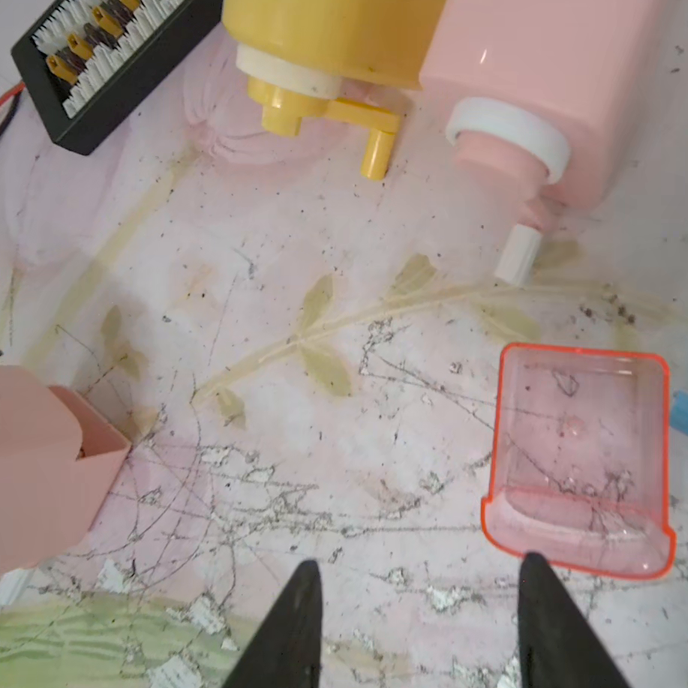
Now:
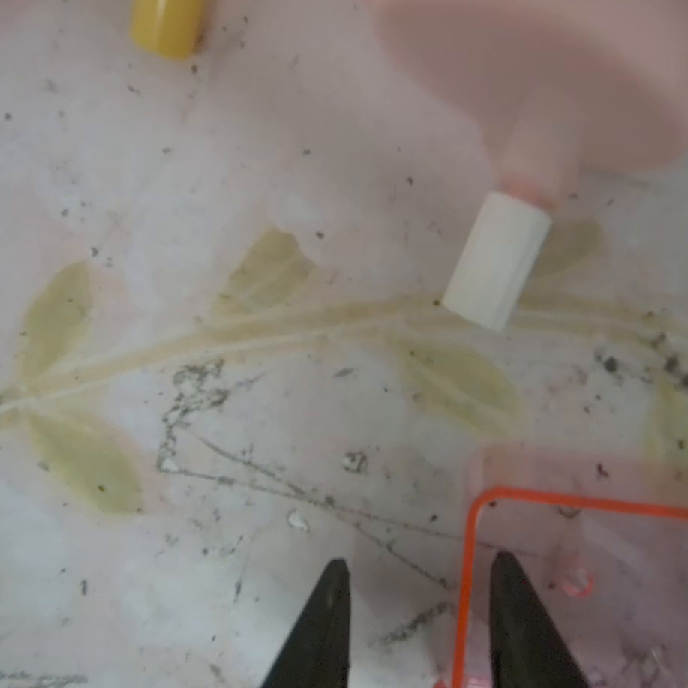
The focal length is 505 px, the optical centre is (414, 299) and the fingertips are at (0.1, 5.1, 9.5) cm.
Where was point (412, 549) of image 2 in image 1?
[485, 415]
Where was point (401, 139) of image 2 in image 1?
[477, 208]
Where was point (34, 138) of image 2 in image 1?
[312, 220]
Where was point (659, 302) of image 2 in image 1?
[612, 279]
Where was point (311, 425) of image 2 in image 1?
[434, 348]
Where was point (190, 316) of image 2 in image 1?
[377, 297]
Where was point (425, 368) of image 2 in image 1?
[490, 318]
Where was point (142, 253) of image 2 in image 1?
[357, 268]
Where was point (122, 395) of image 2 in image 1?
[344, 336]
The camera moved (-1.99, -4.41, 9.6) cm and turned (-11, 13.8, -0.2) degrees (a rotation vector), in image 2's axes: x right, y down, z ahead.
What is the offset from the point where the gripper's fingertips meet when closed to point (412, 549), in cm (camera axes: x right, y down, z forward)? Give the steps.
Match in image 1: (485, 415)
Lens distortion: small
With the camera's turn undone = (485, 415) rotated by (11, -13.8, 0.2) degrees = (362, 315)
Parallax in y = 315 − 549 = -234 px
Pixels from centre = 315 − 299 = 16 px
Depth = (focal length × move down − pixels from centre × move ahead) / parallax = (505 × (-4.41) − 16 × 9.6) / (-234) = (-2227.05 − 153.6) / (-234) = -2380.65 / (-234) = 10.2 cm
Right of the camera ≈ 0.0 cm
Down from the camera ≈ 4.7 cm
Offset = (right, down, depth) − fingertips = (0.0, 4.7, 10.2) − (0.1, 5.1, 9.5) = (-0.1, -0.4, 0.7) cm
Would closing now pinch that exact spot? maybe
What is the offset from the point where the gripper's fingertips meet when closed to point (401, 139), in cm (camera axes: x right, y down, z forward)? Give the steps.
Match in image 1: (477, 208)
Lens distortion: small
With the camera's turn undone = (477, 208) rotated by (11, -13.8, 0.2) degrees = (355, 103)
Parallax in x = 355 − 401 = -46 px
Pixels from centre = 355 − 414 = -59 px
Depth = (focal length × move right − pixels from centre × move ahead) / parallax = (505 × (-1.99) − (-59) × 9.6) / (-46) = (-1004.95 − (-566.4)) / (-46) = -438.55 / (-46) = 9.5 cm
Right of the camera ≈ -0.2 cm
Down from the camera ≈ -2.8 cm
Offset = (right, down, depth) − fingertips = (-0.2, -2.8, 9.5) − (0.1, 5.1, 9.5) = (-0.3, -7.9, 0.0) cm
Would closing now pinch that exact spot? no
